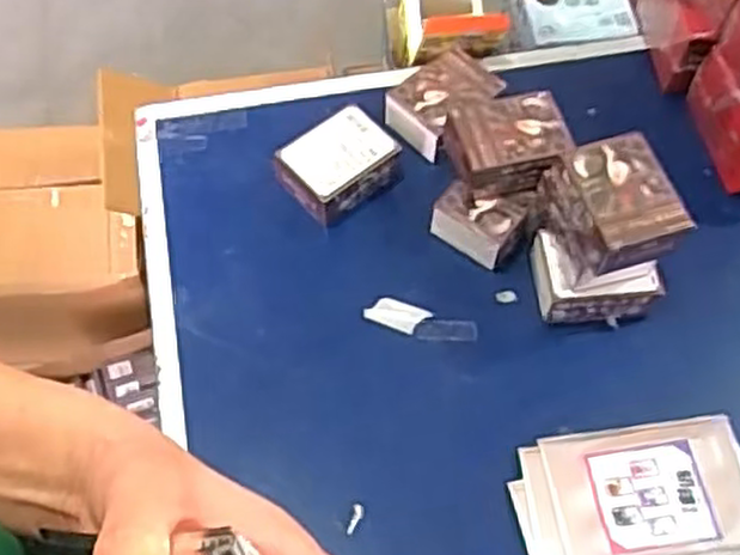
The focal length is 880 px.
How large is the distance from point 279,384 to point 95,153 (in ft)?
2.593

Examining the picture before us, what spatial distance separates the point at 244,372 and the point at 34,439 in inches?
16.34

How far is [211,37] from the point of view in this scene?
1999 millimetres

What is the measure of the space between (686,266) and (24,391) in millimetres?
641

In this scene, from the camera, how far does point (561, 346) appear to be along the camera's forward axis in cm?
76.6

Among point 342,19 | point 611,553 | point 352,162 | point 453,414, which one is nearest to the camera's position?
point 611,553

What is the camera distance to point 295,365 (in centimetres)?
75.0

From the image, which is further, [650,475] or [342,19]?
[342,19]

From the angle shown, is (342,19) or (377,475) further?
(342,19)

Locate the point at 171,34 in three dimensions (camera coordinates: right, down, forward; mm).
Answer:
(-458, -562, 2012)

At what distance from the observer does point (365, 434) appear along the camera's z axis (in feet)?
2.381

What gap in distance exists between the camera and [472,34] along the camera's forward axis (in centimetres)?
89.1

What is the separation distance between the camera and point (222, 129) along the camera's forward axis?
0.888 meters

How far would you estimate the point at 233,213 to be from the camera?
82.6cm

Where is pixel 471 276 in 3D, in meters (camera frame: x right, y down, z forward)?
(0.092, -0.001, 0.799)

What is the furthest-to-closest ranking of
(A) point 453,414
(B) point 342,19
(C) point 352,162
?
(B) point 342,19 > (C) point 352,162 > (A) point 453,414

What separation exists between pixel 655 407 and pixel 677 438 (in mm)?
30

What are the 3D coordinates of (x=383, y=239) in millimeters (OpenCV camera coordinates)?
(12, -35, 820)

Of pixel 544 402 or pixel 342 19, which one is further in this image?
pixel 342 19

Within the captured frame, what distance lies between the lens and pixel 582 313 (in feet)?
2.554

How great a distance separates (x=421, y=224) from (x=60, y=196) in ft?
2.550

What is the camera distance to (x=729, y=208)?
85.6 cm

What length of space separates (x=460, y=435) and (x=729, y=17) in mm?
461
